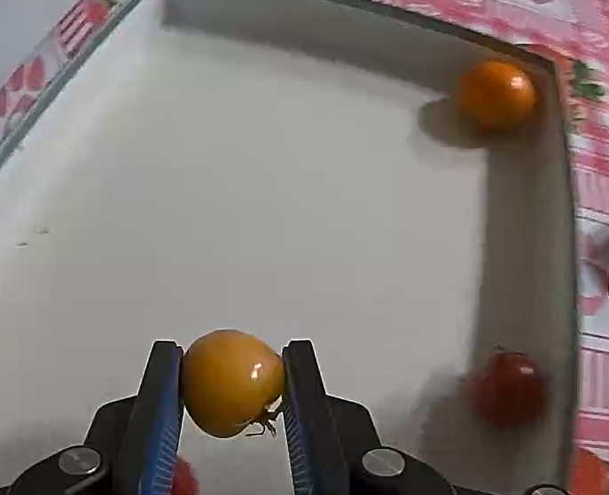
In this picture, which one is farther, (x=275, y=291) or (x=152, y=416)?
(x=275, y=291)

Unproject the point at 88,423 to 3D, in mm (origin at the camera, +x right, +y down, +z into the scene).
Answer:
(-69, 58, 161)

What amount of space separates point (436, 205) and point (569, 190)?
0.06 meters

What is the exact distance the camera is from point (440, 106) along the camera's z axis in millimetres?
262

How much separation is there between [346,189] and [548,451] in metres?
0.13

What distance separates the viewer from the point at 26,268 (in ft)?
0.62

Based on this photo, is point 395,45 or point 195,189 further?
point 395,45

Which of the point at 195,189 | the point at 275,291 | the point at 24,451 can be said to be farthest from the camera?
the point at 195,189

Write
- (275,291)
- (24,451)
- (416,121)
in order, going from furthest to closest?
1. (416,121)
2. (275,291)
3. (24,451)

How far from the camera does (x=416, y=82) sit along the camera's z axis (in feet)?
0.89

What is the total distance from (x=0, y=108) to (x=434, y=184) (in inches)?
7.38

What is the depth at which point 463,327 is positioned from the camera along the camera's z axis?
0.20 meters

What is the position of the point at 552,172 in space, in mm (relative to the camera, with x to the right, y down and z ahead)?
(109, -31, 221)

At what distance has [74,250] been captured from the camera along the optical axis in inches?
7.72

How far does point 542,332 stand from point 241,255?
0.12 meters

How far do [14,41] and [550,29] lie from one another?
1.21 m

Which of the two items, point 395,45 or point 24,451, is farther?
point 395,45

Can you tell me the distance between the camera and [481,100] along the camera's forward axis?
24.0 centimetres

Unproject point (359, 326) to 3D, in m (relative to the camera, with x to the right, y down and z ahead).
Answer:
(0.020, 0.028, 0.193)

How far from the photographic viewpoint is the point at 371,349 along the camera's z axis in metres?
0.19

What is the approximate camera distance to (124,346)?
178 millimetres

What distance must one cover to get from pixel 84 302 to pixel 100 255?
21 millimetres

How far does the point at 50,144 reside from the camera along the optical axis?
20.5cm
